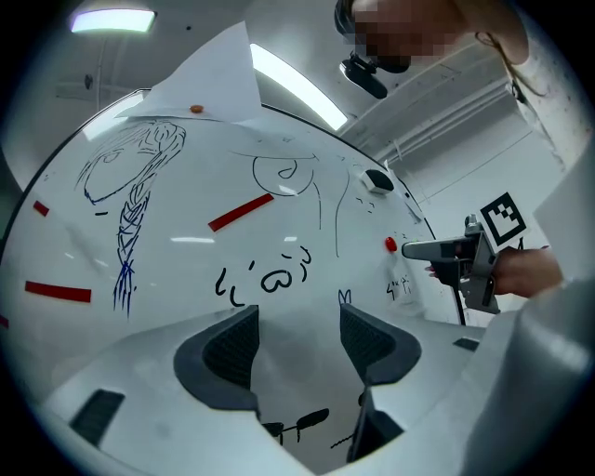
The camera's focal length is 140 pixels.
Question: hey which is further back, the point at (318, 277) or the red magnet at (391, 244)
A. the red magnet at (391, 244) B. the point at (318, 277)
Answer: A. the red magnet at (391, 244)

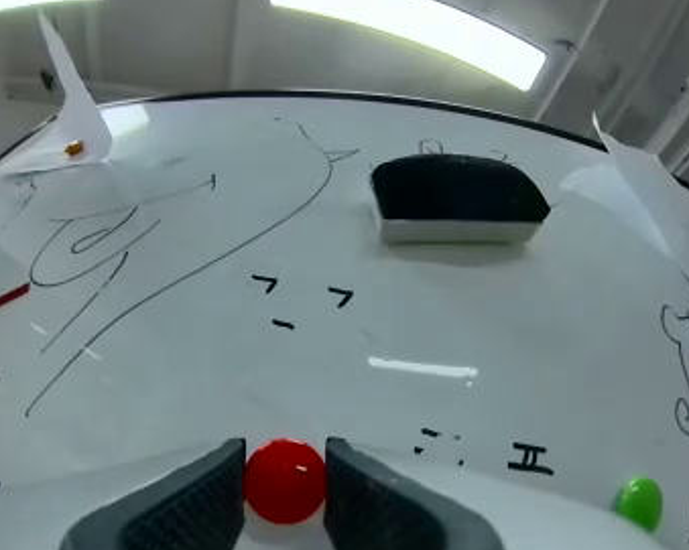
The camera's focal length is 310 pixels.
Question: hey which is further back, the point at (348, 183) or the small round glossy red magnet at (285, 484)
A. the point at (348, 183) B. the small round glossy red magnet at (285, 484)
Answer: A. the point at (348, 183)

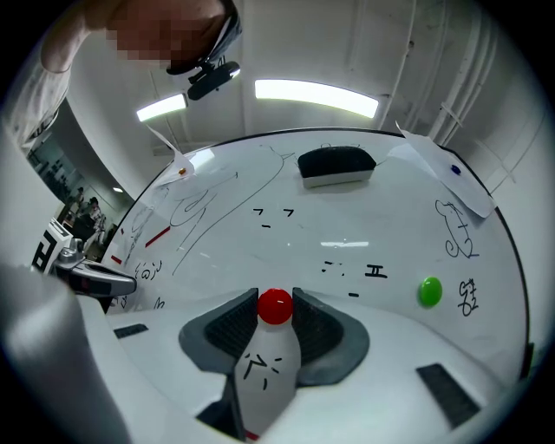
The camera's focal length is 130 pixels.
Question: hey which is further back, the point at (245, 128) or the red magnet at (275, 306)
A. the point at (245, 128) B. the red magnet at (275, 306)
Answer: A. the point at (245, 128)

